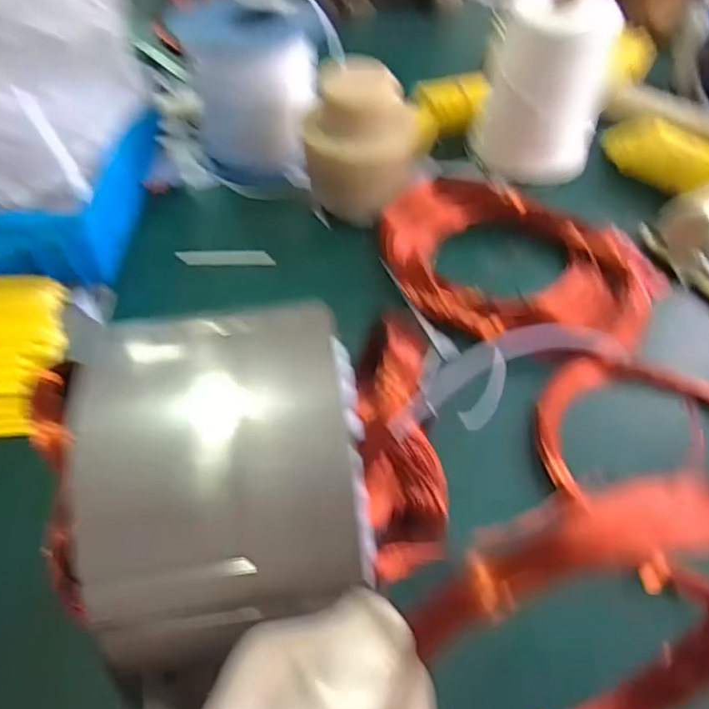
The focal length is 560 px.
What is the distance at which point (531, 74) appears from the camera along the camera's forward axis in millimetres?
545

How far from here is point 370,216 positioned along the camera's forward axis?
55.2cm

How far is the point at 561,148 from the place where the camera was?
59.8 centimetres

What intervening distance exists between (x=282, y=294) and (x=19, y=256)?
0.778 ft

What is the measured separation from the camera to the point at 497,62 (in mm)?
554

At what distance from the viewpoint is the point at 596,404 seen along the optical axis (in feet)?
1.586

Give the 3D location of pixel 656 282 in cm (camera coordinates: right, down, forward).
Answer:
(27.9, -6.7, 52.2)

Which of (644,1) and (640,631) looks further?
(644,1)

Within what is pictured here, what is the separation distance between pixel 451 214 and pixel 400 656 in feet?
1.389

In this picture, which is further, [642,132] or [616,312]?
[642,132]

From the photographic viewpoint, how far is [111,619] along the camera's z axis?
204 mm

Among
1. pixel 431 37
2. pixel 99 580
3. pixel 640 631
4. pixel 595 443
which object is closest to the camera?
pixel 99 580

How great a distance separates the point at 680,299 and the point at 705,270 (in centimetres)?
3.6

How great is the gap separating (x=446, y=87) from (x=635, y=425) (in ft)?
1.392

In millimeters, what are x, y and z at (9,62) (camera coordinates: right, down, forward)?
(-295, -250, 473)

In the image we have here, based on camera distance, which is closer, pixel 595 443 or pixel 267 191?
pixel 595 443

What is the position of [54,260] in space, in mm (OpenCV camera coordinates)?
(-261, -82, 485)

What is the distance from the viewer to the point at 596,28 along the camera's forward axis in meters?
0.511

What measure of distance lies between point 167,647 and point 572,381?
33.1 centimetres

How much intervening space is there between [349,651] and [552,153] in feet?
1.885

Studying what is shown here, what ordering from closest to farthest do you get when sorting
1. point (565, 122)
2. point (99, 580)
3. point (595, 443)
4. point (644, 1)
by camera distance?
point (99, 580), point (595, 443), point (565, 122), point (644, 1)

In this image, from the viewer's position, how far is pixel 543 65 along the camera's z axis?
538 millimetres

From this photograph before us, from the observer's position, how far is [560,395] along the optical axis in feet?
1.405
